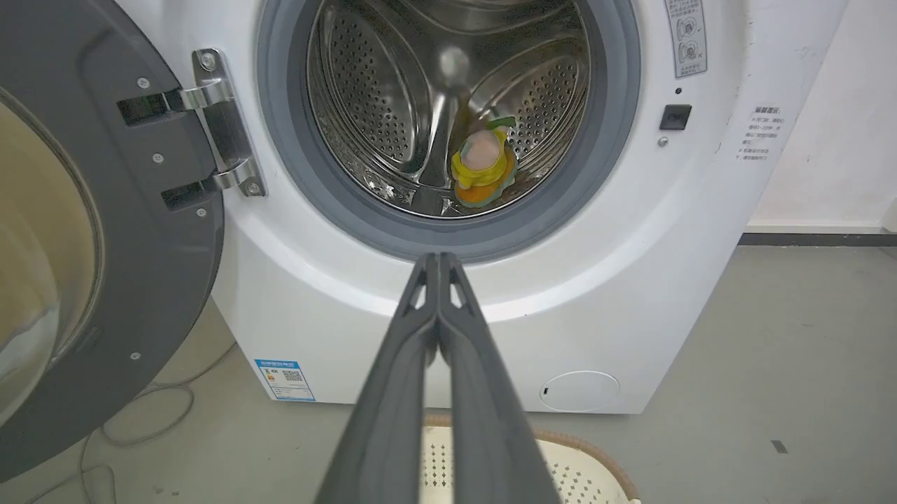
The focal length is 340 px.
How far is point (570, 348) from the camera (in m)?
0.448
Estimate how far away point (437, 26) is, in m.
0.578
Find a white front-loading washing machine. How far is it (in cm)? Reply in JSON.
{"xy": [303, 186], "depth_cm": 36.0}
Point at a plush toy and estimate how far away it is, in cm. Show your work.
Position in the image: (484, 162)
Edge pixels: (451, 163), (515, 161)
Size in the image = √((515 - 451)² + (163 - 161)²) = 64 px
Real size ≈ 12.1 cm
Depth = focal length × real size / size in the image = 340 × 12.1 / 64 = 64.3 cm
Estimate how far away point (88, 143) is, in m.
0.238
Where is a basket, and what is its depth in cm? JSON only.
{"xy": [593, 481], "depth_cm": 38.4}
